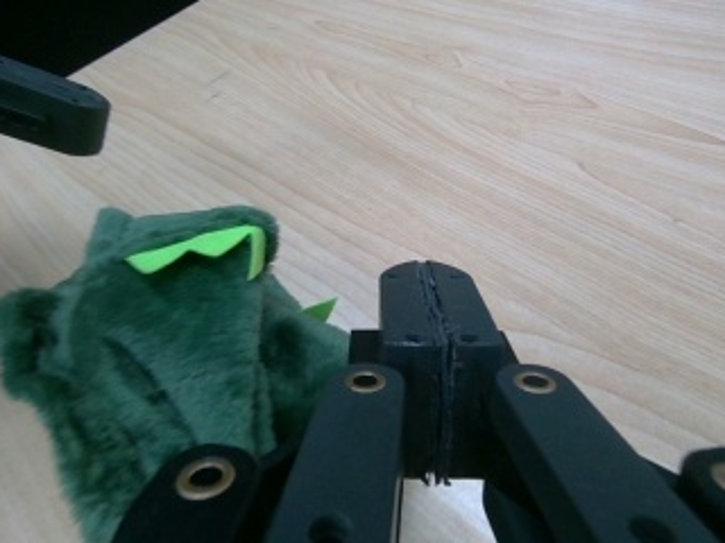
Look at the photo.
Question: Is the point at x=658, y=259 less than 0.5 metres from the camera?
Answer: yes

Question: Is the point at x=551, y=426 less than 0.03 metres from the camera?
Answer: no

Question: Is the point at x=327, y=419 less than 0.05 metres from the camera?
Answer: no

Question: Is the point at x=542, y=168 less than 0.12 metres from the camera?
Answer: no

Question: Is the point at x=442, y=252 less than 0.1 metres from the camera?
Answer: no

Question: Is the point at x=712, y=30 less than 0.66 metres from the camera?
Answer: yes

